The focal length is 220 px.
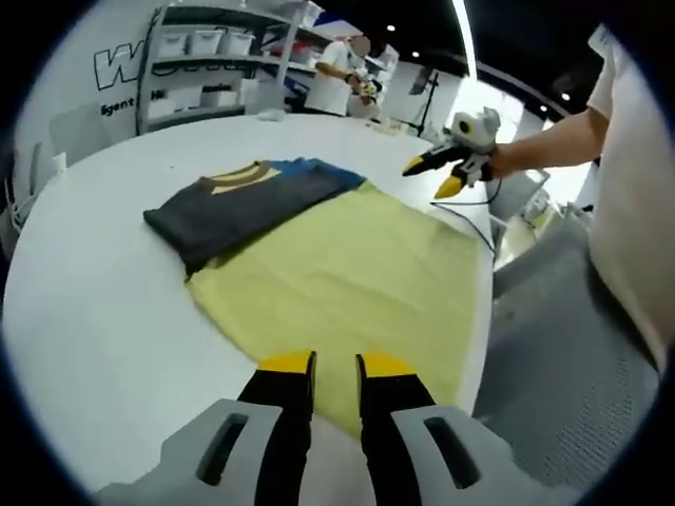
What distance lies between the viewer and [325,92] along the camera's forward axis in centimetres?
129.2

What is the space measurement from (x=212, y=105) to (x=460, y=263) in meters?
2.505

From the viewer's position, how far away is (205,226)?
0.222 meters

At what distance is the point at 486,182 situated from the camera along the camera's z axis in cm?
105.7

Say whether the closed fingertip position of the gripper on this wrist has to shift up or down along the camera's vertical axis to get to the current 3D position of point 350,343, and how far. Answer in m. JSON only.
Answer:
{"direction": "down", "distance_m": 0.022}

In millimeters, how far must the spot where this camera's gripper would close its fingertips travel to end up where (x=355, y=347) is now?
52

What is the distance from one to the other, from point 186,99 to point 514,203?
268.2cm

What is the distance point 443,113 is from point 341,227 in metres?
5.741

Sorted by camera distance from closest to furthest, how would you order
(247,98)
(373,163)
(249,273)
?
(249,273) < (373,163) < (247,98)

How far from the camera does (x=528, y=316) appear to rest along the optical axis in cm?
18.8

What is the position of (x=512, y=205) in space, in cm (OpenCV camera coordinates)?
(78.2, -21.9, 79.8)

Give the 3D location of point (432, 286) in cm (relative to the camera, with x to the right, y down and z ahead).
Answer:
(10.6, 3.9, 24.4)

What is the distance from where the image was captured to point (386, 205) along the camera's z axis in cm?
37.8

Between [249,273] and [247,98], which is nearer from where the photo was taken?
[249,273]

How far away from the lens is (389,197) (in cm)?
40.6

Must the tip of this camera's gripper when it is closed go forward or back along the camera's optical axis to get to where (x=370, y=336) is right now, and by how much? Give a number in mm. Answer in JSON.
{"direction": "forward", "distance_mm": 53}

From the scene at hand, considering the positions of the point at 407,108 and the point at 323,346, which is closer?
the point at 323,346

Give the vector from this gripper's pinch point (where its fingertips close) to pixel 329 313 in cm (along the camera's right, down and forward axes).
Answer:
(-0.8, 0.2, 6.2)

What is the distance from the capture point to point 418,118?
1.887 metres

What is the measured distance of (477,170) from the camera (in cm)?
30.0

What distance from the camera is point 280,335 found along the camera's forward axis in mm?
159

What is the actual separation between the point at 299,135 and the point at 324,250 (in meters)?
0.598

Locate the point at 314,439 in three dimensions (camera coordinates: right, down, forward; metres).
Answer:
(-0.017, 0.119, 0.106)

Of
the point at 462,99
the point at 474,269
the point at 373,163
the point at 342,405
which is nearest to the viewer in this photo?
the point at 342,405

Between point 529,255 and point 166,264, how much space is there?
1.564 ft

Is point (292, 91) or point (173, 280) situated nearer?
point (173, 280)

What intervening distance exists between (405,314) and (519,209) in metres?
0.951
